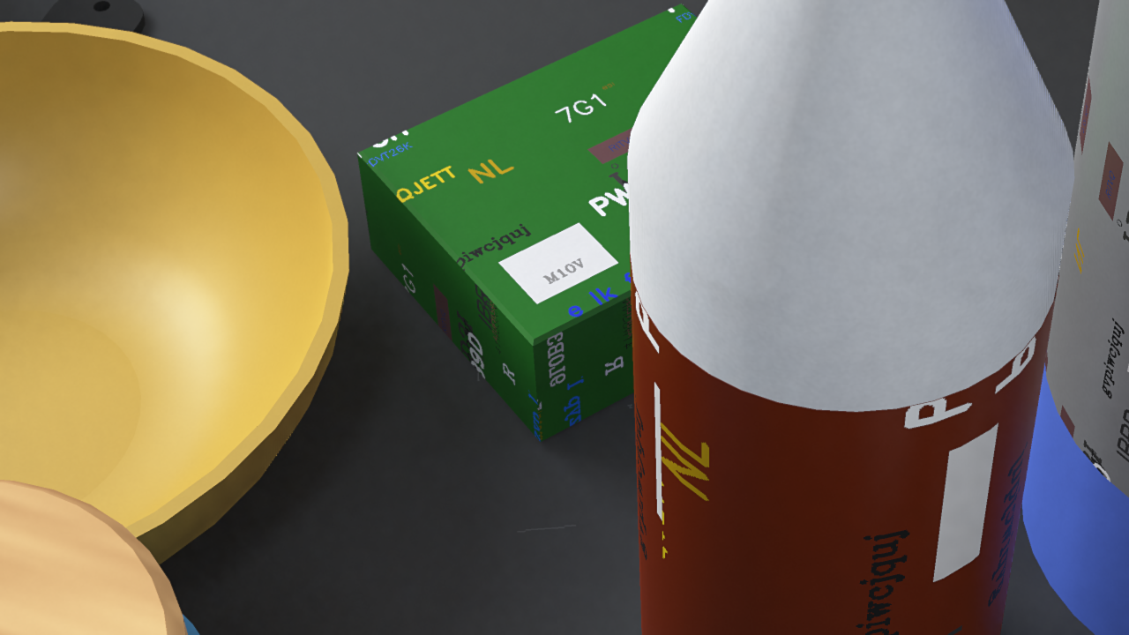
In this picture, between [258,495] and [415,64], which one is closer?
[258,495]

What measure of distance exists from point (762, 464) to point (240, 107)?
0.184 m

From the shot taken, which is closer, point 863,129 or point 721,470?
point 863,129

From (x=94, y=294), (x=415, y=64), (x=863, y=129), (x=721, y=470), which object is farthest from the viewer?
(x=415, y=64)

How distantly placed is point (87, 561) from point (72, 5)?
11.29 inches

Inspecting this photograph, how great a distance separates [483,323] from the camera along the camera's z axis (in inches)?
17.36

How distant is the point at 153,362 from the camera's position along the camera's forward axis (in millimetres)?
457

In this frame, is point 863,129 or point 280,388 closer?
point 863,129

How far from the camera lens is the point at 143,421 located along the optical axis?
1.466 feet

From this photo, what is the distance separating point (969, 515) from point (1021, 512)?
10.7 cm

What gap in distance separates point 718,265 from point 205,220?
7.91 inches

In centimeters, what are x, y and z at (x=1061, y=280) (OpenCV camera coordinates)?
(8.3, -0.6, 38.0)

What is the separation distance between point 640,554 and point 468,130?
0.423 ft

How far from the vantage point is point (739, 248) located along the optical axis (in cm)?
28.8

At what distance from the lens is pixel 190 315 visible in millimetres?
463

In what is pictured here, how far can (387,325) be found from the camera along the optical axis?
467 mm

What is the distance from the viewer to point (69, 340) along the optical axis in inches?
18.22

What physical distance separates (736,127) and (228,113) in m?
0.200

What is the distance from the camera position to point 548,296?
43.0 cm

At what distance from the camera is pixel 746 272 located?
0.289 meters

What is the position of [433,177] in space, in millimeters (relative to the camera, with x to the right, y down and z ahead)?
(-26, -28, 455)

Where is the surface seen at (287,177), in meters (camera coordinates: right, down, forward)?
(-0.055, -0.028, 0.451)

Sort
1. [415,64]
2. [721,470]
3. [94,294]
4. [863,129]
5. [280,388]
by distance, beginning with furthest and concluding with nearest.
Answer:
[415,64] → [94,294] → [280,388] → [721,470] → [863,129]
